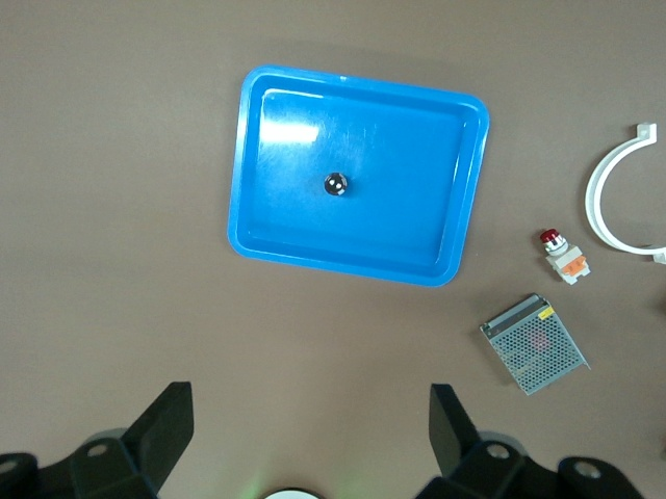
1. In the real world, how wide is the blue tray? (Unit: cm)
33.5 cm
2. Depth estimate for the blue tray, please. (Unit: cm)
59.4 cm
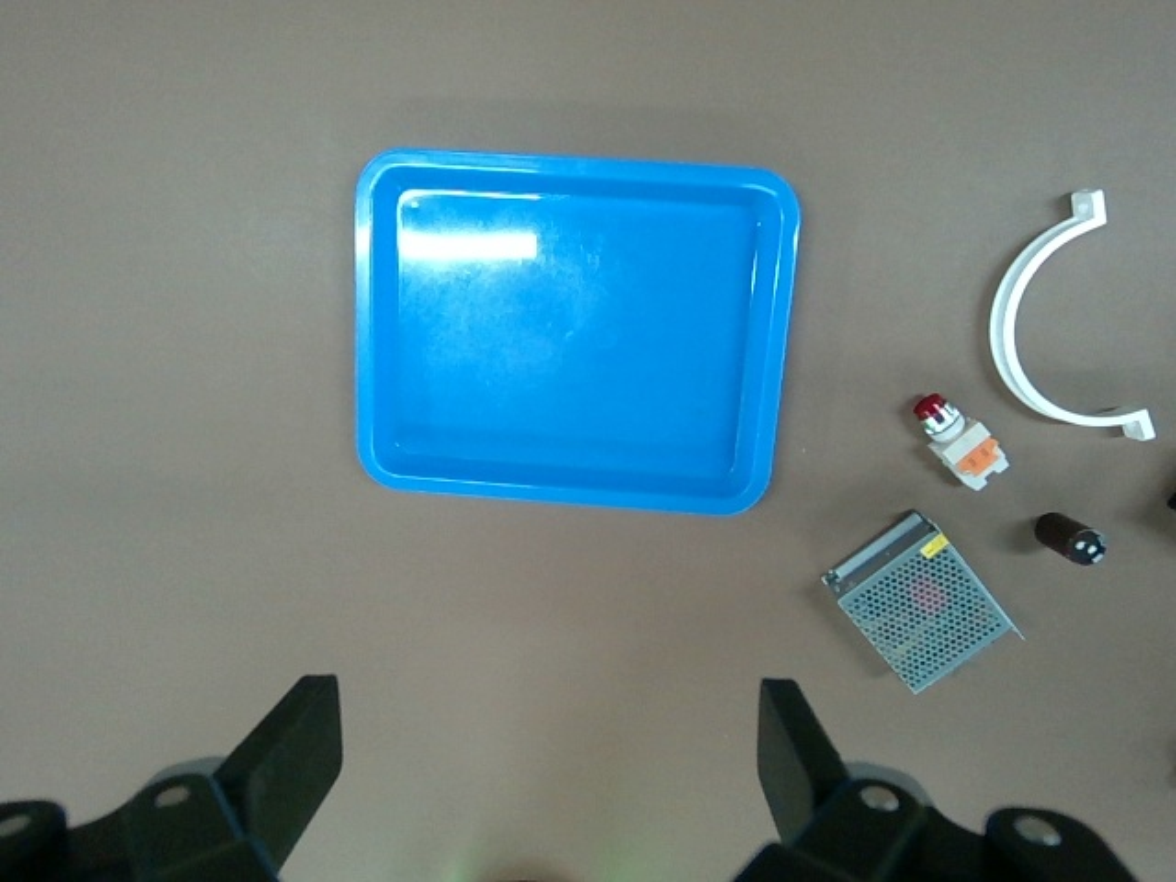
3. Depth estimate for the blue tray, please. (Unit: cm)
51.8 cm
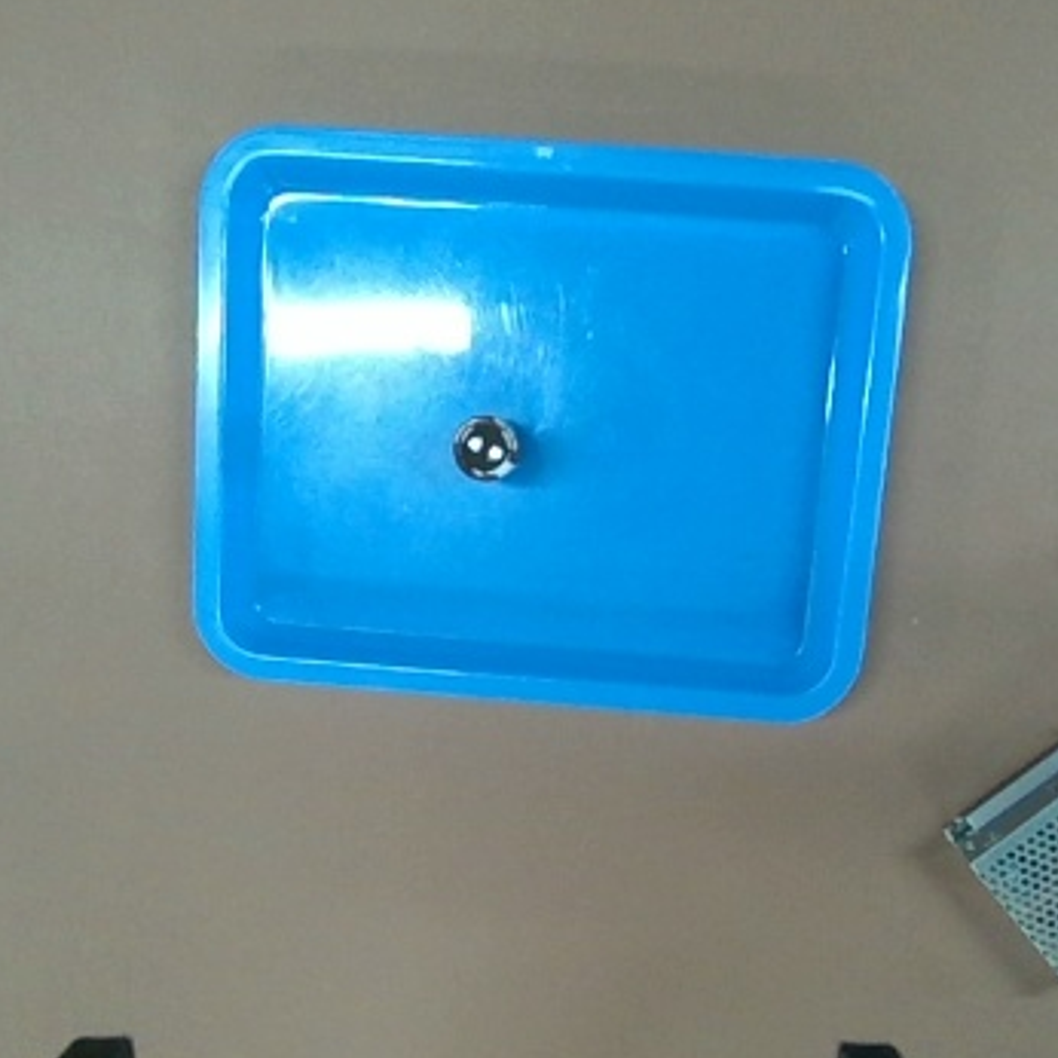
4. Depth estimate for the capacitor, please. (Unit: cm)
54.9 cm
